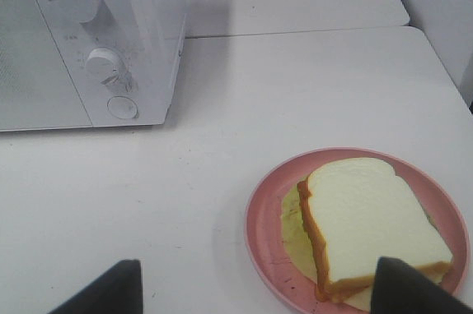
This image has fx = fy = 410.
the pink plate near (265, 223) from gripper fingertips (mm): 306
the sandwich near (368, 226) offset from fingertips along pointing direction (mm): 225
the sandwich near (368, 226) side relative to gripper (left/right): right
